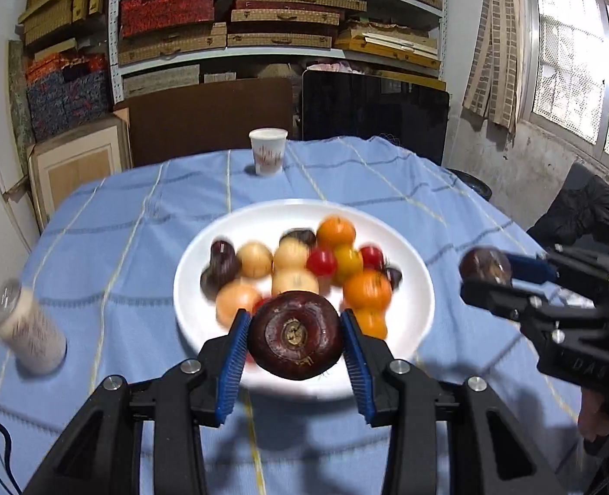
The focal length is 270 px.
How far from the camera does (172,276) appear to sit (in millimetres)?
286

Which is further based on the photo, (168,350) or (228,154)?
(228,154)

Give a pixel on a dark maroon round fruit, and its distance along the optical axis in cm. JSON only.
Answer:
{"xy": [293, 329], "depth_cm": 10.8}

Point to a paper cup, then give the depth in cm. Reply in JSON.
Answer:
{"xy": [268, 150], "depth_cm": 46.9}

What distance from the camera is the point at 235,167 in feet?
1.76

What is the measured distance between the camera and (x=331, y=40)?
1.08m

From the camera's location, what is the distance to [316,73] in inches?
42.81

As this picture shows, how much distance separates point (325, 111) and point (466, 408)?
1.37 metres

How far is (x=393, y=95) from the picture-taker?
4.126 ft

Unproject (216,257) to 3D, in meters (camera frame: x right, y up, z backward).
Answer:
(-0.093, -0.011, -0.272)

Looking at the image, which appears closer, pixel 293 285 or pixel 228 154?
pixel 293 285

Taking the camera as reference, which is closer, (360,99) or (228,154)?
(228,154)

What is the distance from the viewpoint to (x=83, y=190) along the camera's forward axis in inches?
17.74

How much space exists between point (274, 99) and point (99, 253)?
1.16m

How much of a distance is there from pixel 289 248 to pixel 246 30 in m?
1.28

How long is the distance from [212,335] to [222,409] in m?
0.16

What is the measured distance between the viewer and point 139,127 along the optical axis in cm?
100.7

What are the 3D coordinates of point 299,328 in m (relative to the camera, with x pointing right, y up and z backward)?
(-0.002, -0.034, -0.108)

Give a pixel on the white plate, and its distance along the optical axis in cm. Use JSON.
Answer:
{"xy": [187, 285], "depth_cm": 23.9}

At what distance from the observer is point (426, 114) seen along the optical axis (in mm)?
1390

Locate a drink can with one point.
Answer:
[31,338]
